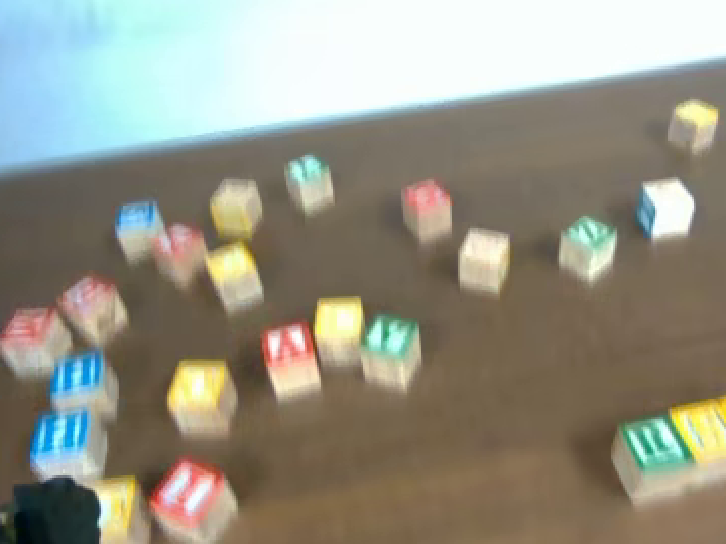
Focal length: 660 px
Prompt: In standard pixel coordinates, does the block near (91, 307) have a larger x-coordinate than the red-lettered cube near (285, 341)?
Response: No.

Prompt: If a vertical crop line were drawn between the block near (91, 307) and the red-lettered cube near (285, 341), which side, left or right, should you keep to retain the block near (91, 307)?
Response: Left.

